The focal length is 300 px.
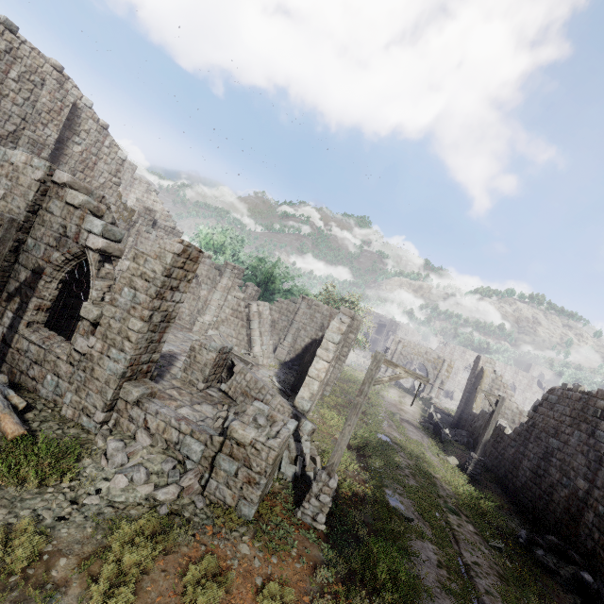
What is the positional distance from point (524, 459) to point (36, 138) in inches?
1269

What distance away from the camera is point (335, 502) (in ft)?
30.0

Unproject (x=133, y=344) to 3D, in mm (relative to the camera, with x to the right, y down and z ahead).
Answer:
(-4550, 1160, 8156)

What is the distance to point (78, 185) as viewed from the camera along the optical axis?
9.84 metres

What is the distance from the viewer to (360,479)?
36.9 ft

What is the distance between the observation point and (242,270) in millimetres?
24031

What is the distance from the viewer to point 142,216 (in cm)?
2556

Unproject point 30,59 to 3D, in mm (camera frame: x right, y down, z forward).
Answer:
(-14094, -12575, 15688)

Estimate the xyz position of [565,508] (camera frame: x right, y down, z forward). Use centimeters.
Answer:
(1104, 863, 1264)

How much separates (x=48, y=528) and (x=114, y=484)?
1.34 meters

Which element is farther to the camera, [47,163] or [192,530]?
[47,163]

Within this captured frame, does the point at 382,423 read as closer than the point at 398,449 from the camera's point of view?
No

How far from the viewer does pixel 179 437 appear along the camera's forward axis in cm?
792

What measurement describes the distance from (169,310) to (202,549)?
19.2ft

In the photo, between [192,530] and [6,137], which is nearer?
[192,530]

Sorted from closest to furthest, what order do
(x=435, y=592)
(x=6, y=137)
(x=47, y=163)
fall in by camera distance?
(x=435, y=592) < (x=47, y=163) < (x=6, y=137)

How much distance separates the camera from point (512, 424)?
2681 centimetres

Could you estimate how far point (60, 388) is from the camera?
29.0 ft

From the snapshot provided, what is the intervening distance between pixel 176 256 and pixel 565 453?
1844 centimetres

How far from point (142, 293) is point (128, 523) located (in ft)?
17.1

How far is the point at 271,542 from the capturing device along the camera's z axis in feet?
22.2

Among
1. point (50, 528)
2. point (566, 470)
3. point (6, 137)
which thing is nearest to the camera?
point (50, 528)

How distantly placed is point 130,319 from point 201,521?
17.1ft
